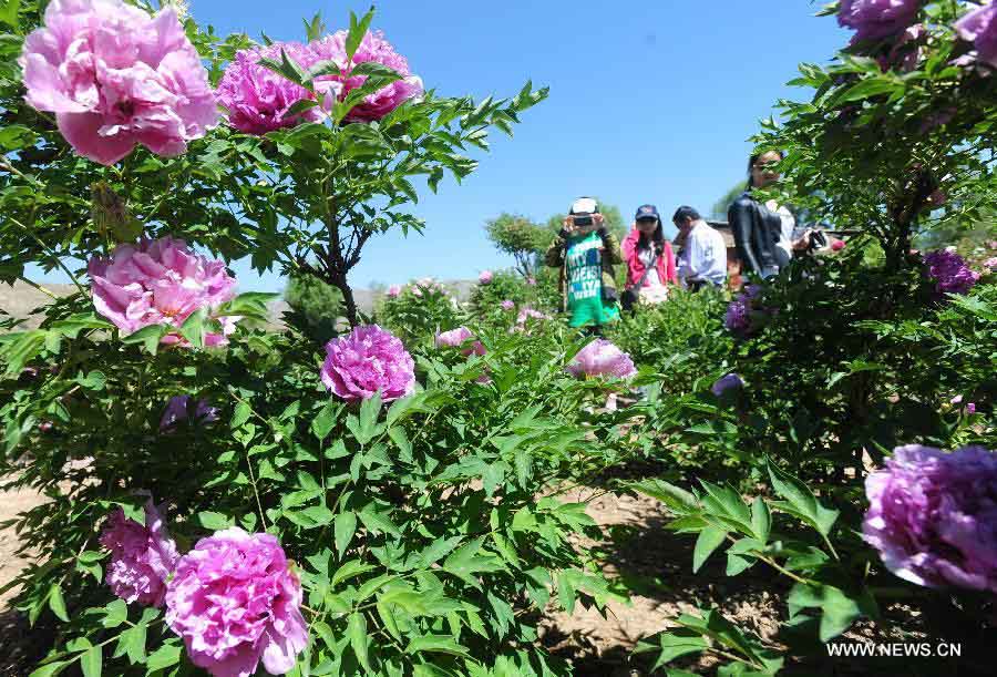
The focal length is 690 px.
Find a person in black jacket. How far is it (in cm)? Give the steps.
Pixel: (763, 222)
Edge pixels: (758, 153), (769, 276)
Apparent size = √((769 − 758)² + (276 − 153)²) = 123 px
True size ≈ 78.0 cm
Distance from the camera = focal length × true size ÷ apparent size = 690 × 78.0 ÷ 123 = 437.6 cm
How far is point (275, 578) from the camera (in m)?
1.587
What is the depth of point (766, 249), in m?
4.378
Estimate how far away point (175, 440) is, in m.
1.863
